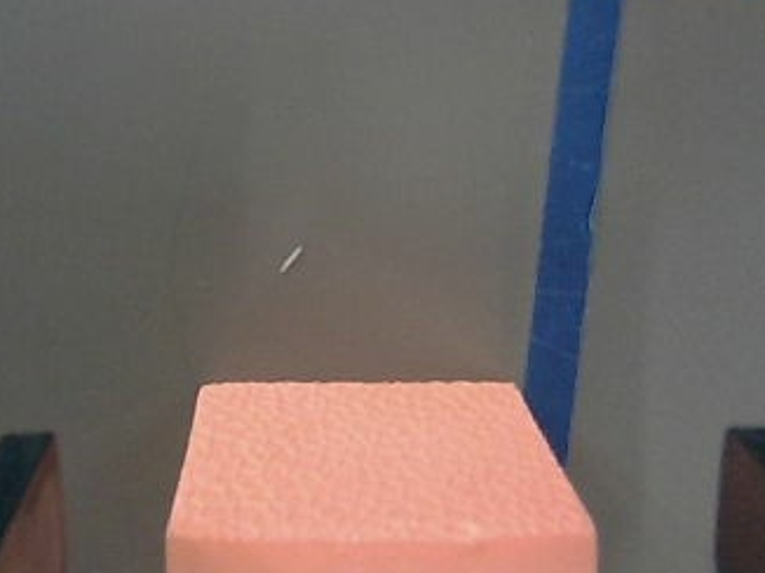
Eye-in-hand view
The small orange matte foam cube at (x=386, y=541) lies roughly 1.2 cm from the fingertips.
